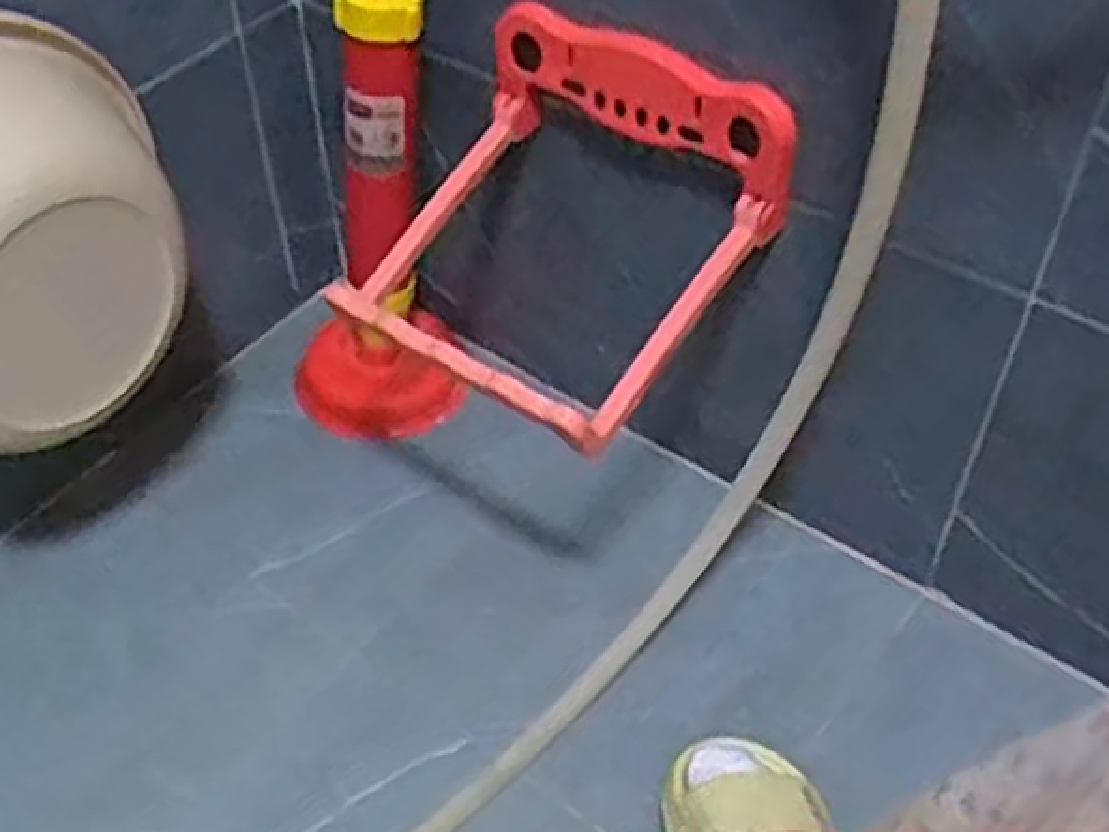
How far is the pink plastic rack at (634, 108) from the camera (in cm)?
78.3
